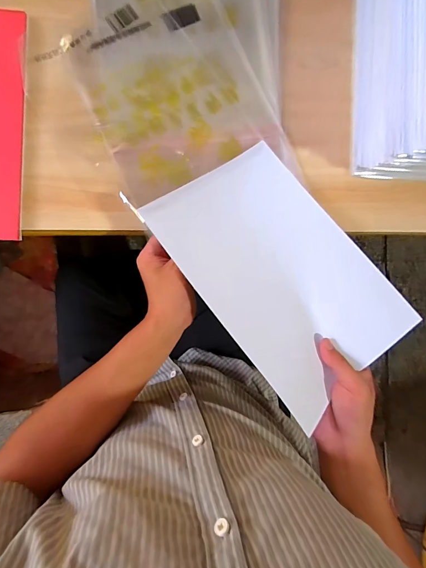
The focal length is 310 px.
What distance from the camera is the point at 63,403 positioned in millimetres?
321

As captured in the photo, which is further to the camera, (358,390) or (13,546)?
(358,390)

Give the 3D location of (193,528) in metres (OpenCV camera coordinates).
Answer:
(-0.016, 0.179, 0.232)

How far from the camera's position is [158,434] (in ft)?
1.082

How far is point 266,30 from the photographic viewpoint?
0.431 metres

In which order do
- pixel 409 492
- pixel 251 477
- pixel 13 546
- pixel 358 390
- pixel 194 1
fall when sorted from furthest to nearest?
pixel 409 492, pixel 194 1, pixel 358 390, pixel 251 477, pixel 13 546

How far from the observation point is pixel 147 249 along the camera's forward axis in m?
0.359

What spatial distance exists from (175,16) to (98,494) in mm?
552

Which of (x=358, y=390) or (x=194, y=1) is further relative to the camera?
(x=194, y=1)

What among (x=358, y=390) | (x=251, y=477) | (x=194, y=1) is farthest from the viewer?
(x=194, y=1)

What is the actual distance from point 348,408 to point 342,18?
497 millimetres

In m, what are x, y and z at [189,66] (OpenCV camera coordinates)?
(-0.034, -0.291, 0.409)

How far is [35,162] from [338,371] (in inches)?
17.58

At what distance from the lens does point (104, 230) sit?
1.315 ft

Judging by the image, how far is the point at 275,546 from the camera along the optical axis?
0.222 meters

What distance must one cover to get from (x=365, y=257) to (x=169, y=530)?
0.347 metres

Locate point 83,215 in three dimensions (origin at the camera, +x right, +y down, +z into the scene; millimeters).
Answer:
(-173, -91, 394)

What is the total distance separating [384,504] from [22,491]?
37.6 cm

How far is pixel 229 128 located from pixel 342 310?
0.277 m

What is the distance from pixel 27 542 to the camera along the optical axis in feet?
0.680

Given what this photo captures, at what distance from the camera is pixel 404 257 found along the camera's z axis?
136.7cm

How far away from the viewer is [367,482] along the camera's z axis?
0.369 metres
